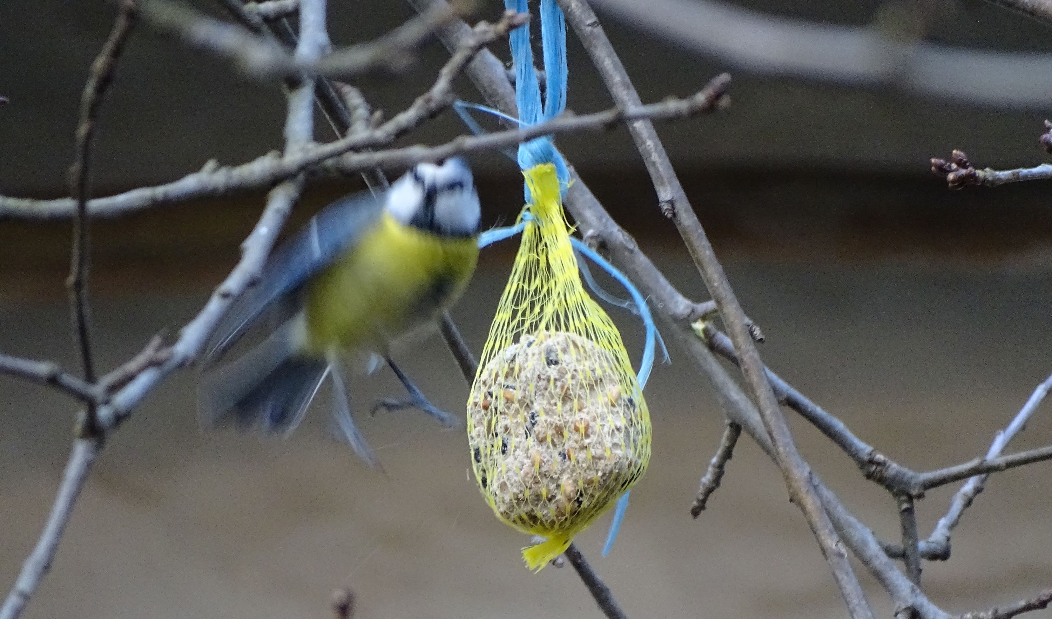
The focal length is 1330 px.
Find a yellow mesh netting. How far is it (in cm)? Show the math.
Pixel: (552, 392)
Opposite edges: (543, 164), (559, 553)
Apparent span = √((559 - 543)² + (553 - 164)²) = 389 px
Real span ≈ 12.0 cm
Distance = focal length × real span / apparent span = 1330 × 12.0 / 389 = 41.0 cm
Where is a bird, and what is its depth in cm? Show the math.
Pixel: (345, 303)
Opposite edges: (206, 427), (471, 181)
Apparent span = √((471 - 206)² + (427 - 181)²) = 362 px
Real span ≈ 12.7 cm
Distance = focal length × real span / apparent span = 1330 × 12.7 / 362 = 46.7 cm
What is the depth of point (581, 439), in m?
0.401
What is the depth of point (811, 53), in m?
0.241
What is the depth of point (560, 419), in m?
0.406
